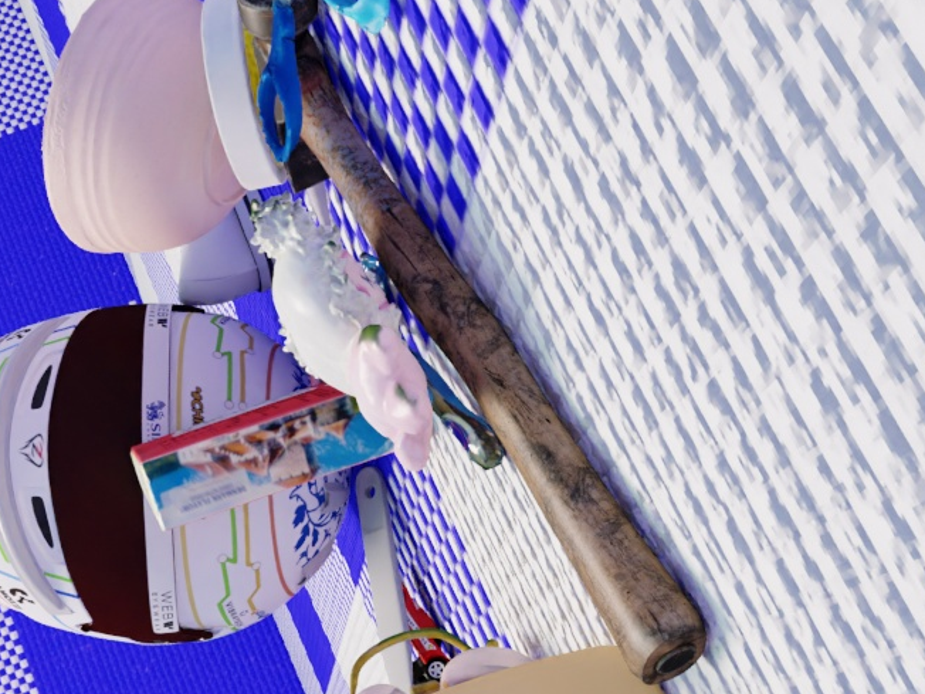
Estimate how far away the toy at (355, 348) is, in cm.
49.1
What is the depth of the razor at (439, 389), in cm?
58.4
